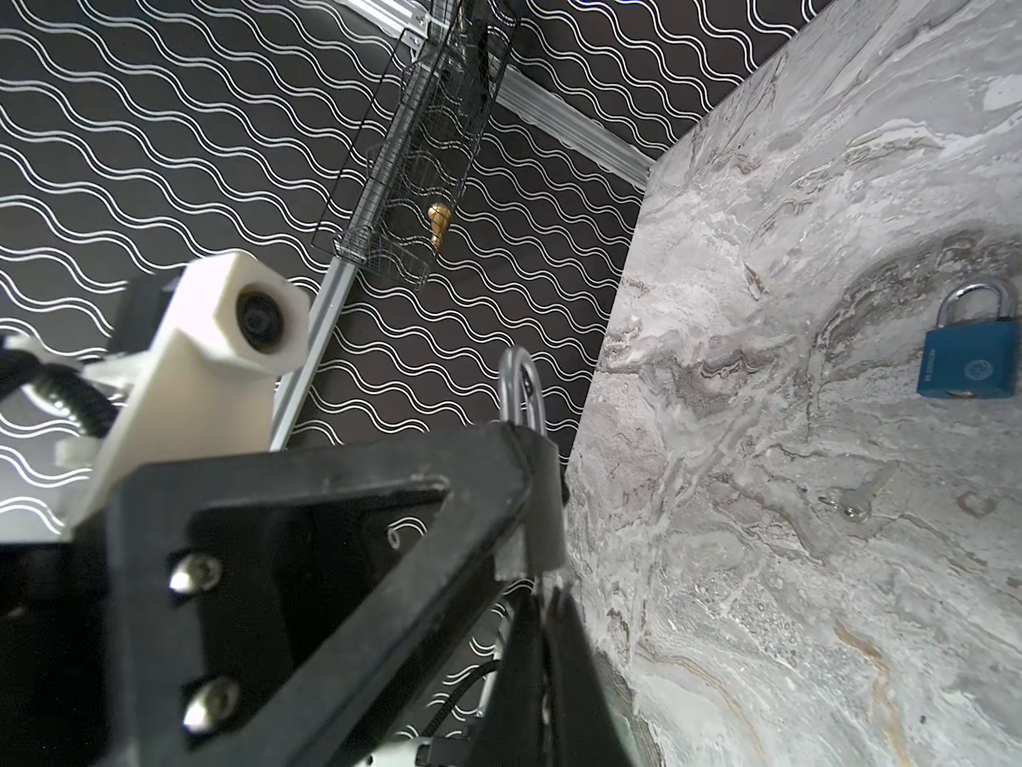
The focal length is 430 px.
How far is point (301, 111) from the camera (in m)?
0.597
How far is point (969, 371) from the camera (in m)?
0.217
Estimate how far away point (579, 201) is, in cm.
75.9
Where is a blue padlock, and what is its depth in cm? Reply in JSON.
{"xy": [969, 365], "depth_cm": 21.8}
